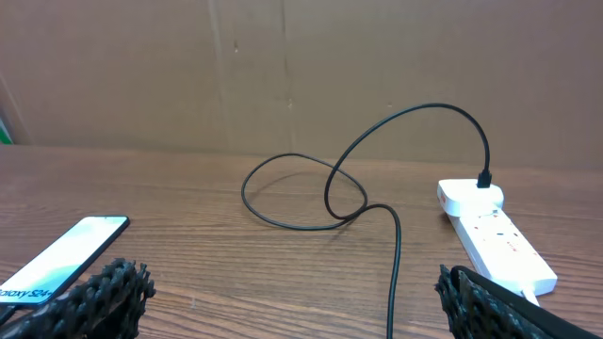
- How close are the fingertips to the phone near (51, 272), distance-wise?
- 39.8 centimetres.
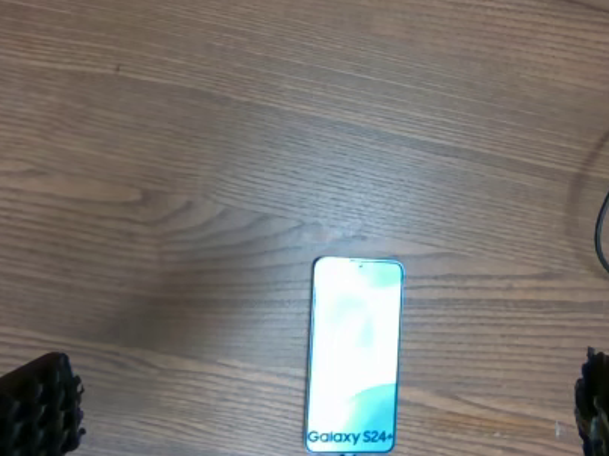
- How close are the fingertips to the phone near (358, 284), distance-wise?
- 31.2 centimetres.
